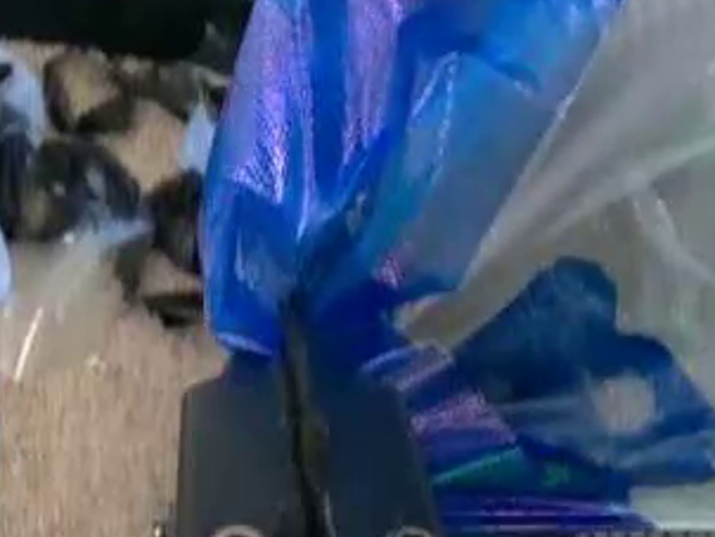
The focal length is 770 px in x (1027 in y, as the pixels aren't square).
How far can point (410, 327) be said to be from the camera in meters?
0.13

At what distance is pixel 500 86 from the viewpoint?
12.2 cm

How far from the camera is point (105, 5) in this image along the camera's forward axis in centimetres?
44.5

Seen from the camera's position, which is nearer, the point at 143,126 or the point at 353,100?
the point at 353,100

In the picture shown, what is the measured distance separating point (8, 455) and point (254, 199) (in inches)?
8.82

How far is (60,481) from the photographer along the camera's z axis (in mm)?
302

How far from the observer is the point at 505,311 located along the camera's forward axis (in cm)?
14.4

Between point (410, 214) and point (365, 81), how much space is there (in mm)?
17

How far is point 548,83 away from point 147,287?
296mm

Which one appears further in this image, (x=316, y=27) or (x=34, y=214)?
(x=34, y=214)

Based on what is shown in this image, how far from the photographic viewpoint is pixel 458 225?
0.415 feet

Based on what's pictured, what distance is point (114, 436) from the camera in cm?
32.7

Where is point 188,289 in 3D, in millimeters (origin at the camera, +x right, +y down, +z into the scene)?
(-88, 8, 393)

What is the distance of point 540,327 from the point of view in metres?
0.15

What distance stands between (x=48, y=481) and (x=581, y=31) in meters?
0.25

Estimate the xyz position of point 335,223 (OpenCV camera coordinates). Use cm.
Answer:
(-0.4, -0.5, 12.2)

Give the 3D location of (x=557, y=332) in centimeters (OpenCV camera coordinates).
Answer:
(3.5, 0.9, 14.8)

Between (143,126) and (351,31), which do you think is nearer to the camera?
(351,31)

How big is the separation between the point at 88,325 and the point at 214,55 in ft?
0.61

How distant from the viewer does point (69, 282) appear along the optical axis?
361 millimetres

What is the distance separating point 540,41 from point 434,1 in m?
0.02
